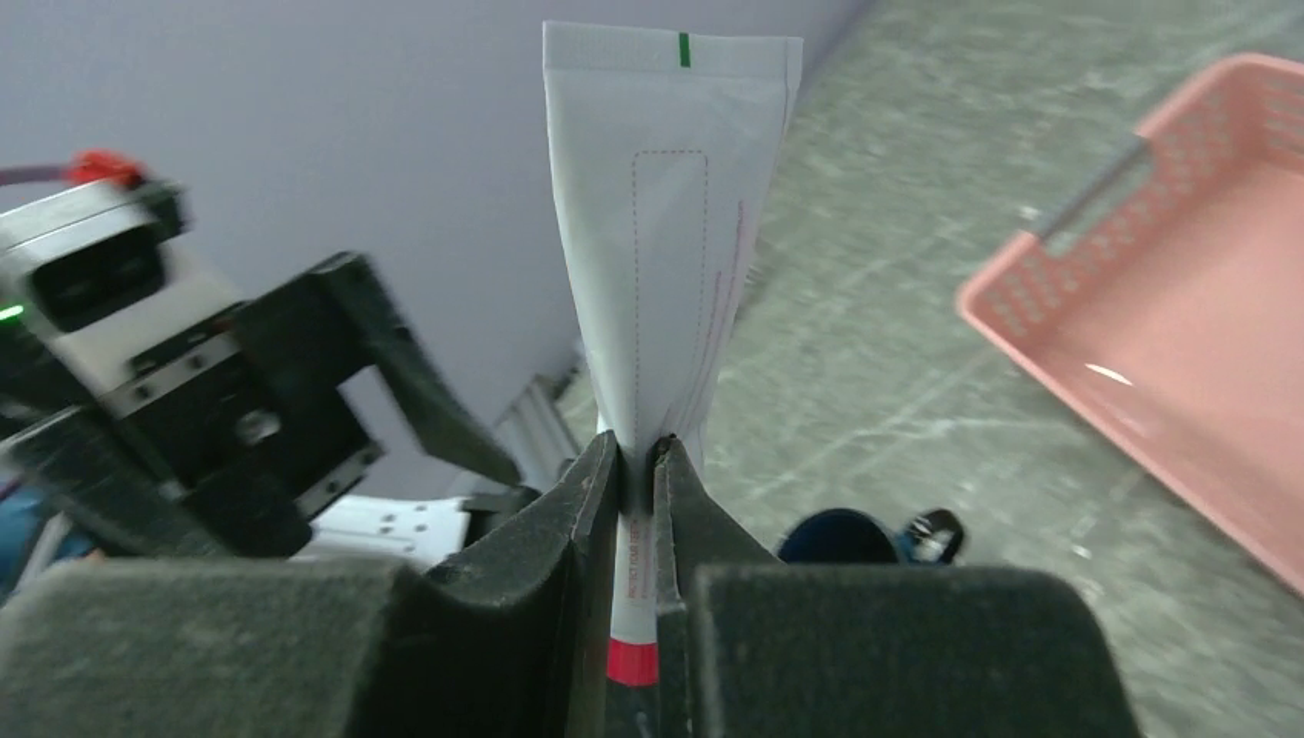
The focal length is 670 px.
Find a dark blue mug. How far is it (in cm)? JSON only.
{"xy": [840, 537], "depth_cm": 43.5}
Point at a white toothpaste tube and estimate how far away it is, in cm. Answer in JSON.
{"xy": [672, 100], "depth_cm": 12.2}
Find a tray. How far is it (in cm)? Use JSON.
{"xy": [1138, 306], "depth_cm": 43.0}
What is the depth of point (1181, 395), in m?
0.393
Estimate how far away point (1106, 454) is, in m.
0.407
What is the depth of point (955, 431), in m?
0.476
